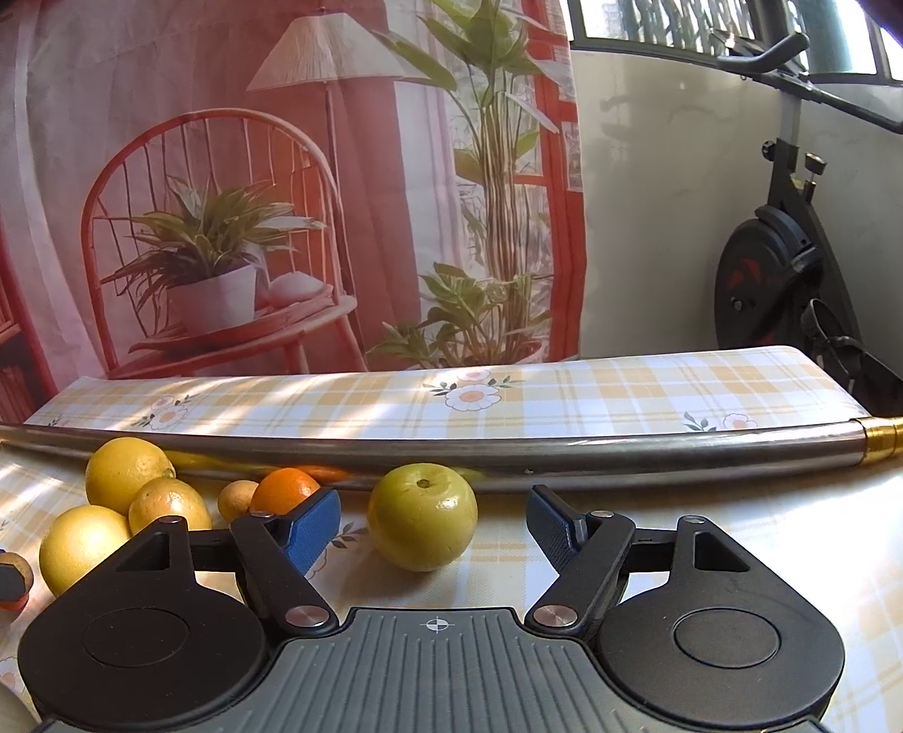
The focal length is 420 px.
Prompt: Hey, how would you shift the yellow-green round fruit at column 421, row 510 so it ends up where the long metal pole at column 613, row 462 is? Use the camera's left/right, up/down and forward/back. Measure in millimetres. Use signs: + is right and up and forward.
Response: (88, 12, 26)

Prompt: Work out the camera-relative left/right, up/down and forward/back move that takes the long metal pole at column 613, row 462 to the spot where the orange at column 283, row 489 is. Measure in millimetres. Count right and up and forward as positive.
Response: (-153, -13, 3)

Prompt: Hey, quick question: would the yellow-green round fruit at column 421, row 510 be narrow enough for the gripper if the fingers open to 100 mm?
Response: yes

